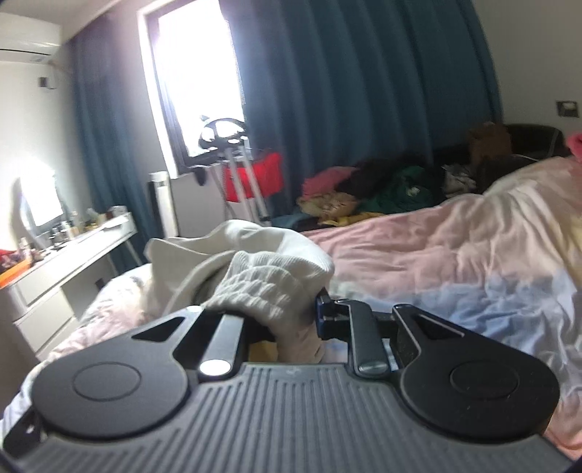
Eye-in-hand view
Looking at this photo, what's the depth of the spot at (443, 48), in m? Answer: Around 1.38 m.
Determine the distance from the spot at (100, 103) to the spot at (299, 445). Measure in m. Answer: Around 2.41 m.
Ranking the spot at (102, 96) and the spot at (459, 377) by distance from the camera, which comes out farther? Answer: The spot at (102, 96).
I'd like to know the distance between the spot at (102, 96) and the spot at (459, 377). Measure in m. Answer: Around 2.42 m.
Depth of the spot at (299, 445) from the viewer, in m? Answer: Around 0.04 m.
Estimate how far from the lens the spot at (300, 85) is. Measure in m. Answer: Around 1.53 m.
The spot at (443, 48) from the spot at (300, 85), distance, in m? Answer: Around 1.09 m.
